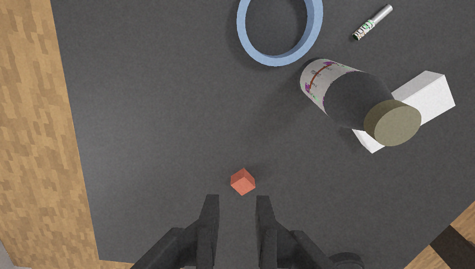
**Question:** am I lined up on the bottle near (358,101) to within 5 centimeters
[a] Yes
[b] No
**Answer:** [b]

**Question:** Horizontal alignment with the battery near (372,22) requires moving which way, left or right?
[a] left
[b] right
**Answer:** [b]

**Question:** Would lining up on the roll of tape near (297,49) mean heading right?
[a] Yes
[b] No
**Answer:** [a]

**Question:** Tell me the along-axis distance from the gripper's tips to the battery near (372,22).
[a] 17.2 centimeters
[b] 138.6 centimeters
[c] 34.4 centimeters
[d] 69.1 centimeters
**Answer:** [a]

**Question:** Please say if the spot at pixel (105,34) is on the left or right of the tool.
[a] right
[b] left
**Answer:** [b]

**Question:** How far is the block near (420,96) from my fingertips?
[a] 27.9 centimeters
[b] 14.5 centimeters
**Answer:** [a]

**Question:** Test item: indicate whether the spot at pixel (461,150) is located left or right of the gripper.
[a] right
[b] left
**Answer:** [a]

